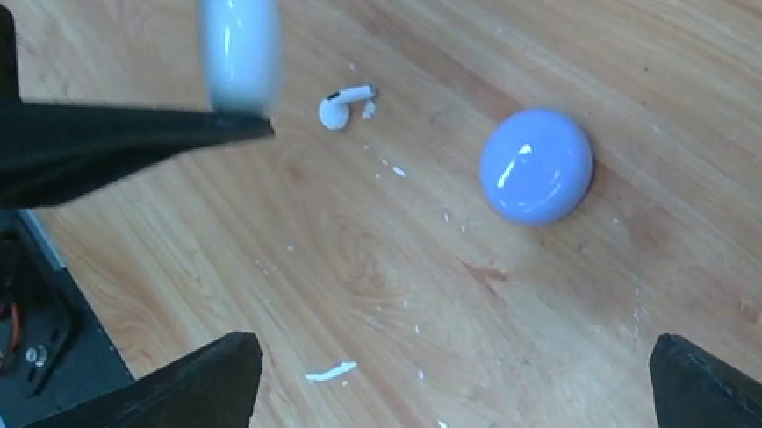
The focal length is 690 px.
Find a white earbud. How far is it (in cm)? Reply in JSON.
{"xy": [334, 113], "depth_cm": 35.4}
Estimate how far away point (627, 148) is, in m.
0.283
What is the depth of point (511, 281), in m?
0.302
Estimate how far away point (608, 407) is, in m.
0.273
